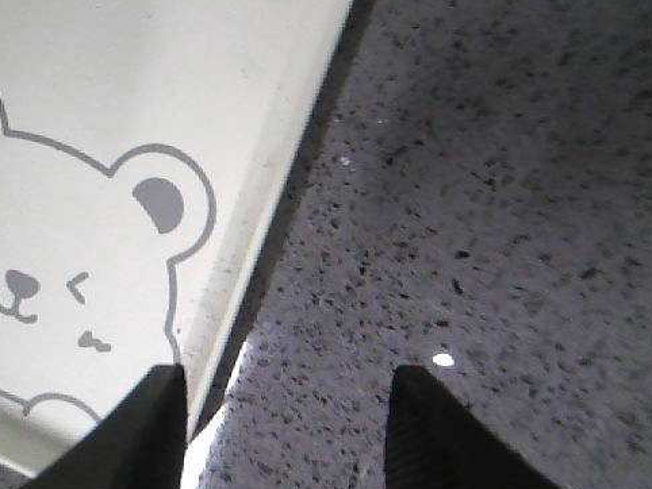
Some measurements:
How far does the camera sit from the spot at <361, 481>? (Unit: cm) 19.8
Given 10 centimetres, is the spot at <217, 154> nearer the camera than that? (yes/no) no
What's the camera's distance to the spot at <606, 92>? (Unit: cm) 17.0
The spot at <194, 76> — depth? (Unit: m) 0.185
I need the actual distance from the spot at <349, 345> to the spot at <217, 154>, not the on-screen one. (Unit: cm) 6.6
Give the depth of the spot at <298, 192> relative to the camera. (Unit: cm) 18.7
